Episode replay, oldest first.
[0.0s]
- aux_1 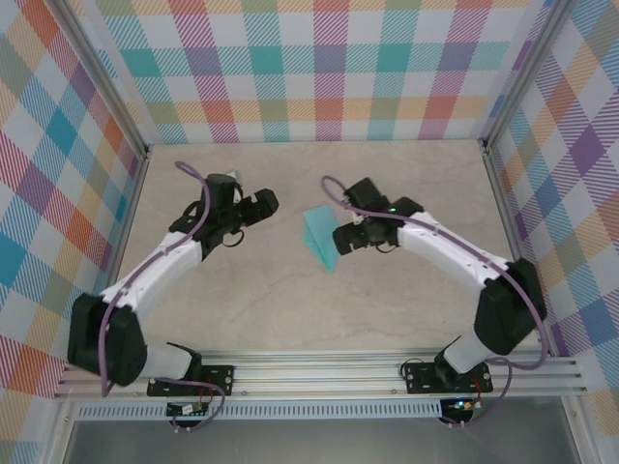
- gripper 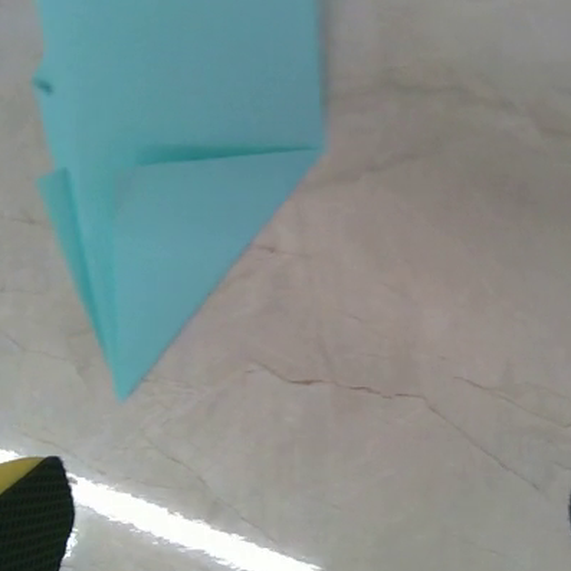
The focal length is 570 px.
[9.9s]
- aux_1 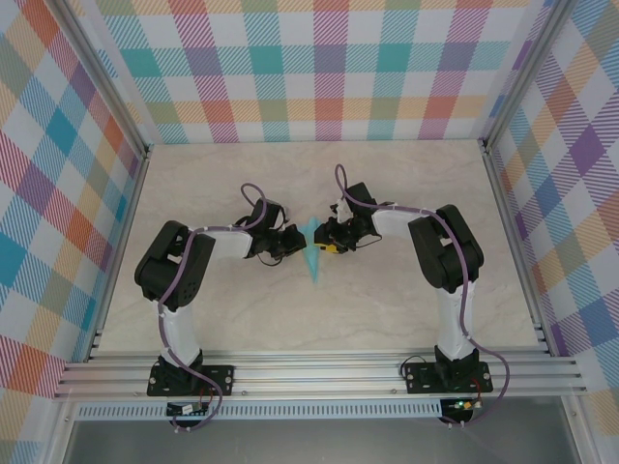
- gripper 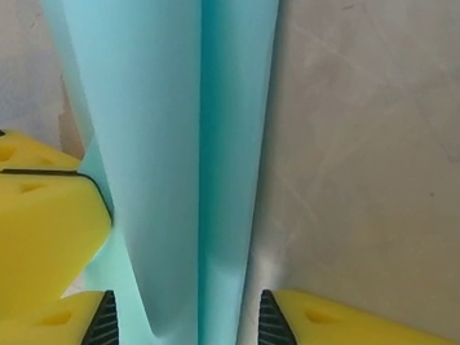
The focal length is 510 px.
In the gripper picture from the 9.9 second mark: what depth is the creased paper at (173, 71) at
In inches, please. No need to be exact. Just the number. 3
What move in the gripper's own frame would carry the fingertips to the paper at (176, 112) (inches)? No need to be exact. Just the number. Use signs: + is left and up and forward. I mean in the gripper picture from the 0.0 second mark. [2, 1, 6]
